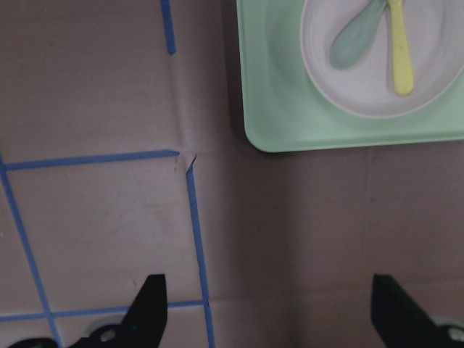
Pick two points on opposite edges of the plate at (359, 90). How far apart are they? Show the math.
Physical size ≈ 11.7 cm
Edge pixels: (382, 19), (382, 117)
Apparent size = 117 − 19 = 98 px
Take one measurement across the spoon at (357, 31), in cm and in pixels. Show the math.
Physical size ≈ 3.6 cm
Edge pixels: (348, 24), (371, 42)
Apparent size = √((371 − 348)² + (42 − 24)²) = 29 px
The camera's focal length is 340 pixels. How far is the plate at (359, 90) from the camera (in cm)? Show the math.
Distance = focal length × physical size / apparent size = 340 × 11.7 / 98 = 40.6 cm
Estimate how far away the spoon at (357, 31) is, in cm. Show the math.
Distance = focal length × physical size / apparent size = 340 × 3.6 / 29 = 42.2 cm
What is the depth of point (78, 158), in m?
0.440
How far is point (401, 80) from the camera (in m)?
0.416
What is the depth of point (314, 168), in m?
0.457
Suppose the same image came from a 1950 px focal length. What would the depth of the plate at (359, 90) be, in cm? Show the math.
Distance = focal length × physical size / apparent size = 1950 × 11.7 / 98 = 232.8 cm
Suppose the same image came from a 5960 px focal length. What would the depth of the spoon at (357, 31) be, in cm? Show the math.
Distance = focal length × physical size / apparent size = 5960 × 3.6 / 29 = 739.9 cm
